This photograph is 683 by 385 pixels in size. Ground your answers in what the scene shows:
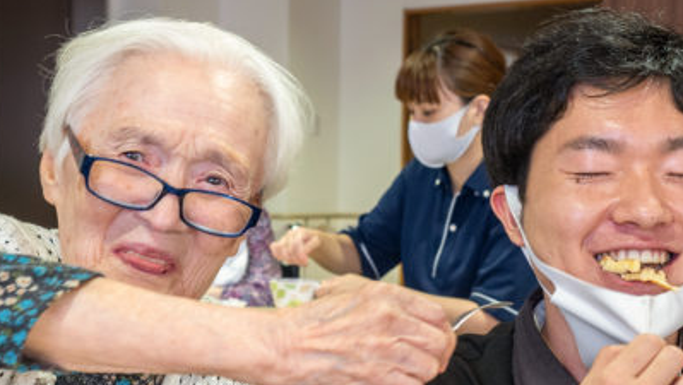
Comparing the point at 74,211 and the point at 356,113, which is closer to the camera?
the point at 74,211

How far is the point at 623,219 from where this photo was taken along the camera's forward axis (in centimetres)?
110

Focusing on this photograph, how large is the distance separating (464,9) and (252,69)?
605cm

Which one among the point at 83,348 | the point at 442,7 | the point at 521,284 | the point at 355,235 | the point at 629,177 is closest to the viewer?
the point at 83,348

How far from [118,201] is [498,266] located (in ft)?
5.87

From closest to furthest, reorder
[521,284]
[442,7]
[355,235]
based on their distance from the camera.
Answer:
[521,284], [355,235], [442,7]

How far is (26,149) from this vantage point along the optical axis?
258 inches

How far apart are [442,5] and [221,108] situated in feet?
20.0

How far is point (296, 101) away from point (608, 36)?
1.12 ft

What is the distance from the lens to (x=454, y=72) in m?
3.12

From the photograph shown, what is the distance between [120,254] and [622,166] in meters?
0.51

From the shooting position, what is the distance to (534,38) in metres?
1.21

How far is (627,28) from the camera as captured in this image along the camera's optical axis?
118cm

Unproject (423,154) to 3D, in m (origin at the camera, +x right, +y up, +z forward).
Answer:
(0.22, 0.10, 3.11)

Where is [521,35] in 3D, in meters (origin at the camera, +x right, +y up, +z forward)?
(1.11, 0.97, 7.09)

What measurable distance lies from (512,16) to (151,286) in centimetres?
611

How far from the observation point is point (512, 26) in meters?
7.07

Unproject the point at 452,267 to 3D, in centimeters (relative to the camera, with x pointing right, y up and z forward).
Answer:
(29, -20, 296)

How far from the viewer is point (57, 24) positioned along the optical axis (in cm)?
671

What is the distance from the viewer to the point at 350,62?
7.47m

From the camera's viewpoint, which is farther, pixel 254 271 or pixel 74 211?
pixel 254 271

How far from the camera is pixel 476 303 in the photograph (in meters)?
2.60

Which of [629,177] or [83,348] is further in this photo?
[629,177]
